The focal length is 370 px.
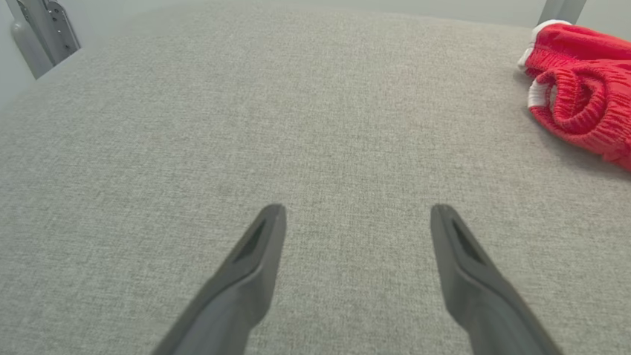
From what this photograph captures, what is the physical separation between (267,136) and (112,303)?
12.1 cm

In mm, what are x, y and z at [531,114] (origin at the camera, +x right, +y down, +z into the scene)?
(153, -45, 244)

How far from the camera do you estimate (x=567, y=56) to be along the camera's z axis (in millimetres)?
243

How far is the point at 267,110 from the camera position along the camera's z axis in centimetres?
24.9

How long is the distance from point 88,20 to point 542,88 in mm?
880

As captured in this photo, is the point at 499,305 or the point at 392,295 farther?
the point at 392,295

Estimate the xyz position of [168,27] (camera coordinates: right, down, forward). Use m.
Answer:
(-0.144, -0.148, 0.374)

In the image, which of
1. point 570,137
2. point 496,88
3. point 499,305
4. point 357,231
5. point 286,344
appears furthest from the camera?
point 496,88

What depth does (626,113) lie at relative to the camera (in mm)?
180

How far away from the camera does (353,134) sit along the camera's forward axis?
0.229m

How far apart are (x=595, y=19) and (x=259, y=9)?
65.0 centimetres

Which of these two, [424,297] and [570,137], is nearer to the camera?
[424,297]

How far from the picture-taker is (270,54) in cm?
31.0

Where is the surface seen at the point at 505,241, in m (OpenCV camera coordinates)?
(0.095, 0.032, 0.173)

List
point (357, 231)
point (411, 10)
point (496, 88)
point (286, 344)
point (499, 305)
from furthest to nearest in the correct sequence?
point (411, 10)
point (496, 88)
point (357, 231)
point (286, 344)
point (499, 305)

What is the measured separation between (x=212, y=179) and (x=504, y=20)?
69.3 centimetres

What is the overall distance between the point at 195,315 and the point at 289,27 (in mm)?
336

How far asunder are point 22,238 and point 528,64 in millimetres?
334

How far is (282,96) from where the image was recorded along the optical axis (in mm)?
260

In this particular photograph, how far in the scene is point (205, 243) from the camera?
0.579 ft

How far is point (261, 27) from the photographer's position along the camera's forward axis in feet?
1.177

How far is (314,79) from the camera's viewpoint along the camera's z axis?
10.90 inches

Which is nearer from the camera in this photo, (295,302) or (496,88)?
(295,302)
